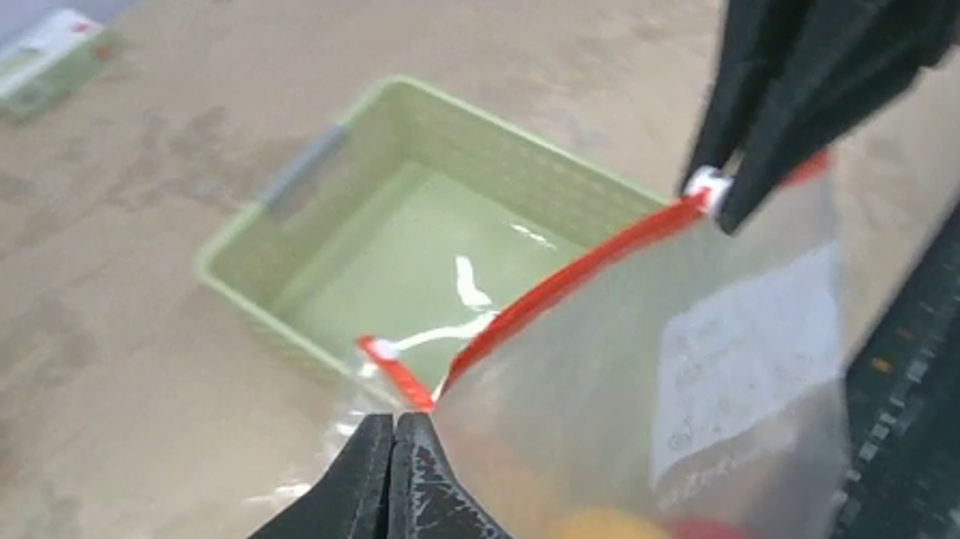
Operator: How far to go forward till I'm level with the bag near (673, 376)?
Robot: 8.1 cm
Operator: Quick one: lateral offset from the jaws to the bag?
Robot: 8.4 cm right
